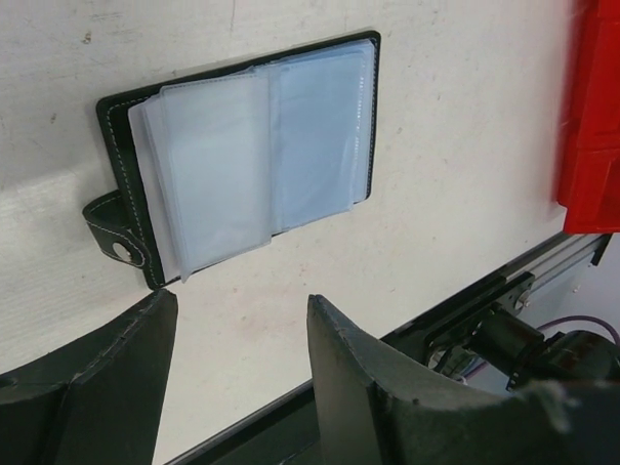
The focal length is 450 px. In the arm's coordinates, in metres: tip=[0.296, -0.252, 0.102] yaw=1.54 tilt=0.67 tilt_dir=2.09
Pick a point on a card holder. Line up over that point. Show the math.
Card holder: at (134, 243)
Going straight down, the gripper lands at: (147, 210)
Error right in the image ≈ -0.010 m
Error up in the image ≈ -0.013 m
Image right, in the arm's axes = (cos(yaw), sin(yaw)) = (cos(1.54), sin(1.54)) = (0.031, 1.000)
Image up, in the arm's axes = (-sin(yaw), cos(yaw)) = (-1.000, 0.031)
Move = error right × image right + error up × image up = -0.010 × (0.031, 1.000) + (-0.013) × (-1.000, 0.031) = (0.013, -0.010) m
Target = tip + move = (0.296, -0.252) + (0.013, -0.010) = (0.309, -0.262) m
Length of the move = √(0.013² + (-0.010)²) = 0.016 m
Already lined up (within 0.02 m)? 0.016 < 0.02, so yes
